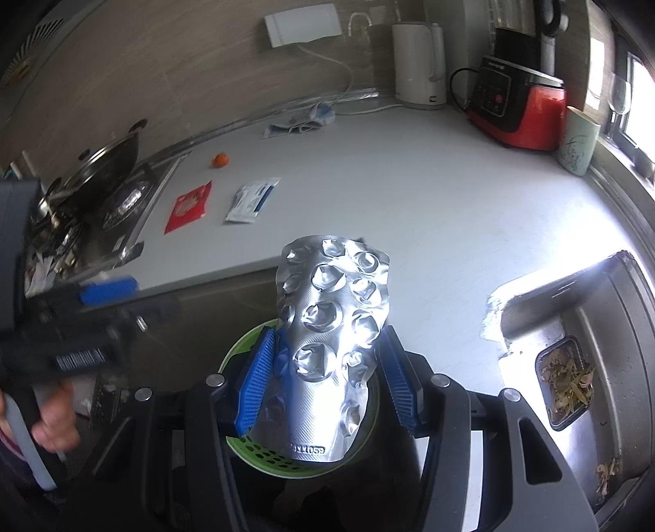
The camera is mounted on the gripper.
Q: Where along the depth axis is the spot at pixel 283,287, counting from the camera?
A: 129 millimeters
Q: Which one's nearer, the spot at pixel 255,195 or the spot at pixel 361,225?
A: the spot at pixel 361,225
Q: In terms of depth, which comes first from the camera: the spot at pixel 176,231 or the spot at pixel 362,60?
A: the spot at pixel 176,231
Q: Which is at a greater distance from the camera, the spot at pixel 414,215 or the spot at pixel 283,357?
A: the spot at pixel 414,215
